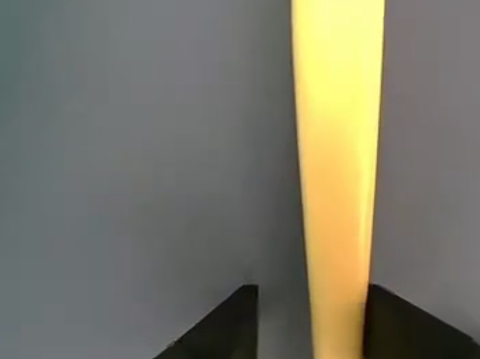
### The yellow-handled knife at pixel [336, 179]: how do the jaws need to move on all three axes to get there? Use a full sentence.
Seen from the gripper's frame, the fingertips reach the yellow-handled knife at pixel [336, 179] by moving 4 mm to the right, 33 mm up and 7 mm back.

